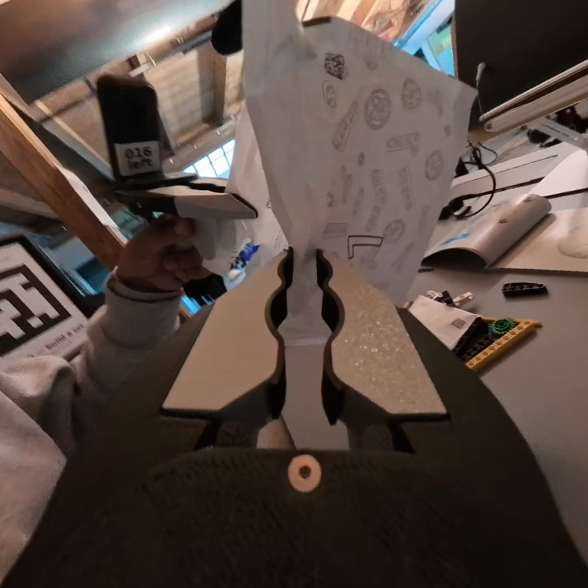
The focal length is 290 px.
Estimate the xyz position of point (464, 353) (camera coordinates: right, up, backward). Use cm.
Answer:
(16.8, -5.6, -27.6)

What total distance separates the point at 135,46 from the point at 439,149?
2.81 metres

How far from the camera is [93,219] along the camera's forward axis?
1801mm

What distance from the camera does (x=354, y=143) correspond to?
13.8cm

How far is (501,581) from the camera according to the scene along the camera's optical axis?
41 mm

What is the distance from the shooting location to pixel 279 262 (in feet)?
0.39

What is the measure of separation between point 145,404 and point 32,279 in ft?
2.67

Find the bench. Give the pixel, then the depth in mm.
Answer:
[555, 396], 203 mm

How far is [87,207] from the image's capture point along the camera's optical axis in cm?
176.8

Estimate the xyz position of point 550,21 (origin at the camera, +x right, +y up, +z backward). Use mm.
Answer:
(310, 330, -307)

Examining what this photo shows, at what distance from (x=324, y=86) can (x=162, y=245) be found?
204 mm

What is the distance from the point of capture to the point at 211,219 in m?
0.22

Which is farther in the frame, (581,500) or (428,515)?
(581,500)

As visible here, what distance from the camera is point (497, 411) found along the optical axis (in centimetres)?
6.4

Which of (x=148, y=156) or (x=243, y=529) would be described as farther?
(x=148, y=156)

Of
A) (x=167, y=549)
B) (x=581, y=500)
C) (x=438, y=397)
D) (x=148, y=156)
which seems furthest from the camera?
(x=148, y=156)

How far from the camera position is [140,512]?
0.05m

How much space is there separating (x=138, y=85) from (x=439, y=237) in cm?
52.5
